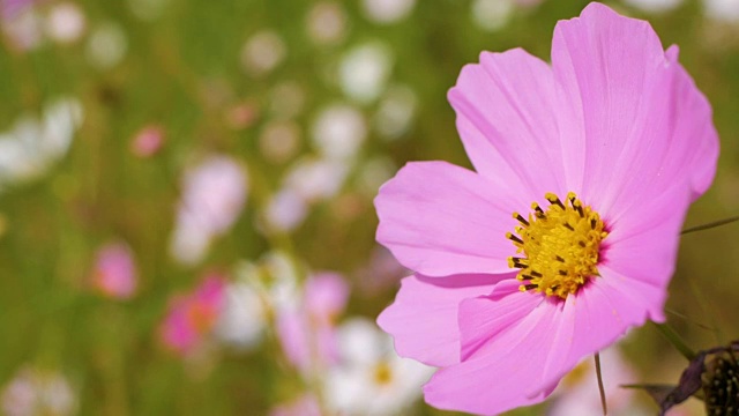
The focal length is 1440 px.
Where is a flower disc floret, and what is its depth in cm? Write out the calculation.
Position in the image: (558, 246)
Edge pixels: (536, 291), (580, 200)
Size in pixels = √((580 - 536)² + (291 - 200)²) = 101 px
Real size ≈ 1.8 cm
Depth = focal length × real size / size in pixels = 1440 × 1.8 / 101 = 25.7 cm
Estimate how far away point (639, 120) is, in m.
0.237
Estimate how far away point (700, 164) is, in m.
0.219
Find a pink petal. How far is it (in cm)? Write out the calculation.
Position in the image: (510, 123)
Edge pixels: (487, 52), (535, 199)
Size in pixels = √((535 - 487)² + (199 - 52)²) = 155 px
Real size ≈ 2.7 cm
Depth = focal length × real size / size in pixels = 1440 × 2.7 / 155 = 25.1 cm
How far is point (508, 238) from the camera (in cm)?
25.9
